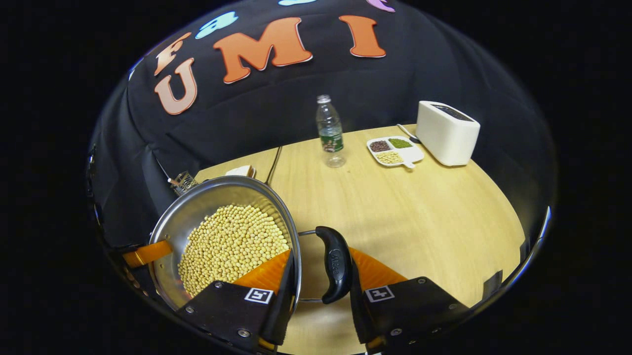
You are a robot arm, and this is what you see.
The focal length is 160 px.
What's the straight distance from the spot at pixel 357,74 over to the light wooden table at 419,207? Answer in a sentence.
The spot at pixel 357,74 and the light wooden table at 419,207 sit about 526 mm from each other.
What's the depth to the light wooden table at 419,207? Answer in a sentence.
Seen from the camera, the light wooden table at 419,207 lies at a depth of 265 mm.
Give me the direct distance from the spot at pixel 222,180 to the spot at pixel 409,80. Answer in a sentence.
The direct distance between the spot at pixel 222,180 and the spot at pixel 409,80 works out to 716 mm.
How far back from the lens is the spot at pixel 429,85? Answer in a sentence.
In camera coordinates, the spot at pixel 429,85 has a depth of 423 mm.
